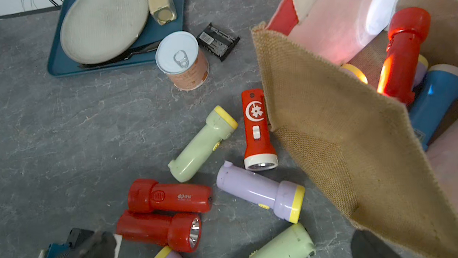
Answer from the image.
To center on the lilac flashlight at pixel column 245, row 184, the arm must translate right.
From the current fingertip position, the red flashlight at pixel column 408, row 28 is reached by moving 225 millimetres to the right, 26 millimetres up and 266 millimetres forward.
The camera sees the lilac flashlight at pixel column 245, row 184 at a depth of 338 millimetres.
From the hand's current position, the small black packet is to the left.
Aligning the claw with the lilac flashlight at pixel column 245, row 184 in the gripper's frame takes 13 millimetres to the right and 156 millimetres down.
